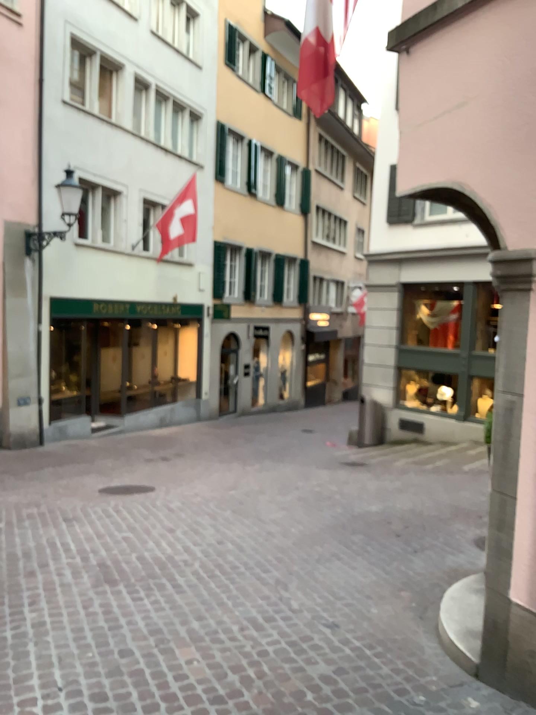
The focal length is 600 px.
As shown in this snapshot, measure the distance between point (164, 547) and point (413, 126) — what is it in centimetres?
368

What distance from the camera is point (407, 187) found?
3674 millimetres

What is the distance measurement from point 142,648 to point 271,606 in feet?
3.10

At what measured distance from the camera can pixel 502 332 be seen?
3.00 metres

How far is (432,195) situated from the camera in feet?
11.5

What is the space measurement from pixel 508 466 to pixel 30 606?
2.99m

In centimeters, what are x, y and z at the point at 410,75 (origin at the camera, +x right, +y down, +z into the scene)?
(88, -175, 379)

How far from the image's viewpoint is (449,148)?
3422mm

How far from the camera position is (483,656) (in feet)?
10.6

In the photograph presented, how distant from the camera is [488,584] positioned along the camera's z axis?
315 cm

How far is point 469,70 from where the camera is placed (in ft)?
10.8

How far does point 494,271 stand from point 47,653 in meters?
3.12

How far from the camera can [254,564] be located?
4.72 m

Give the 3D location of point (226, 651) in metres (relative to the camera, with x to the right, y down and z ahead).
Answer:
(-0.24, 1.66, 3.40)

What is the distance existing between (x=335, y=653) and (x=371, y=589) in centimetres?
100

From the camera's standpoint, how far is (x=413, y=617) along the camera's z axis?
155 inches

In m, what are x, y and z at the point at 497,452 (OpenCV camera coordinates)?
(1.17, 0.50, 3.12)
